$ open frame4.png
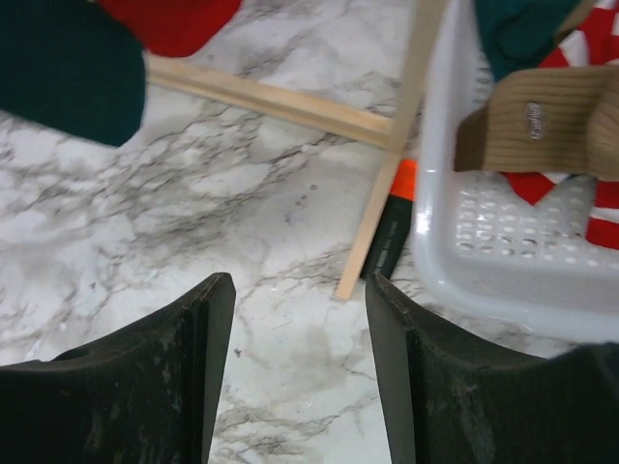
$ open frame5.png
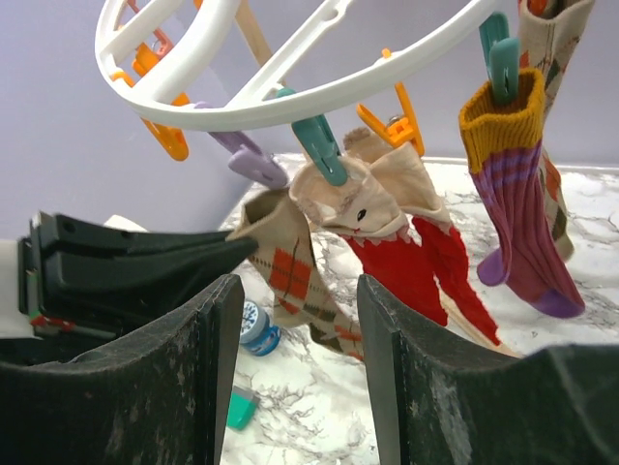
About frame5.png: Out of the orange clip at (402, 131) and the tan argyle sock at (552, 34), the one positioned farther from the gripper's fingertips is the tan argyle sock.
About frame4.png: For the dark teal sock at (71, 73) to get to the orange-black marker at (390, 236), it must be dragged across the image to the right.
